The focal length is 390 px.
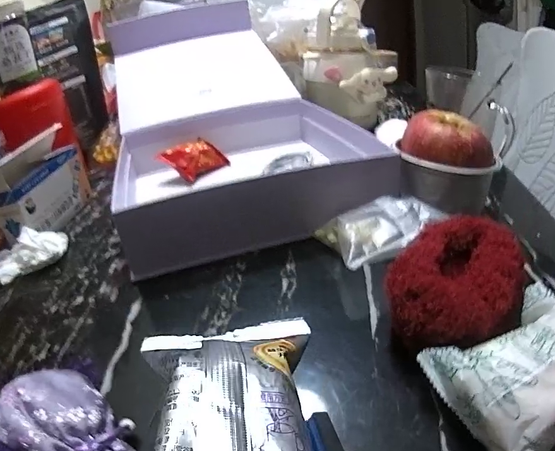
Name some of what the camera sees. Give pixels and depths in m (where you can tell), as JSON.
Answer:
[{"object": "purple drawstring pouch", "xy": [48, 412], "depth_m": 0.132}, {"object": "crumpled tissue", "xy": [29, 254], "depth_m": 0.295}, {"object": "metal cup", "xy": [448, 189], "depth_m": 0.284}, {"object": "red fluffy ring", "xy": [454, 282]}, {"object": "open lilac box", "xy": [250, 203], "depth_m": 0.275}, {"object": "clear bag", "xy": [375, 228]}]

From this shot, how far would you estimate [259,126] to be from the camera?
1.553 feet

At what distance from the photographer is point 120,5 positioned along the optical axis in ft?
2.46

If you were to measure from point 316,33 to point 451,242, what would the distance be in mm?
349

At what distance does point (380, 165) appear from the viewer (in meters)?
0.29

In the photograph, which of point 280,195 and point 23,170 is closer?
point 280,195

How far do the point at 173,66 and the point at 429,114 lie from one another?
0.36 metres

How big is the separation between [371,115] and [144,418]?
45.5cm

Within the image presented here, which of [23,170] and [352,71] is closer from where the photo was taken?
[23,170]

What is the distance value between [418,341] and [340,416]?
53 mm

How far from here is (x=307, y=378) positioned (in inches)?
7.38

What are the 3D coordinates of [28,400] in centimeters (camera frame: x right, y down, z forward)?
(-11.1, 7.2, 13.3)

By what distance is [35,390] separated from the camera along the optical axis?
0.14 m

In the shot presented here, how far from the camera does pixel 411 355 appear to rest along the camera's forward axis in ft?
0.64

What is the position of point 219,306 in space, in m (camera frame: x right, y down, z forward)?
(-0.037, 0.051, 0.242)

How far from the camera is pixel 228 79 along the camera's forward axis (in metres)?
0.49

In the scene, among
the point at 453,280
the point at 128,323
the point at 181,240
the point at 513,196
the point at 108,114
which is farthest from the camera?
the point at 108,114

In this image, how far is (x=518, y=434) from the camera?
113 millimetres
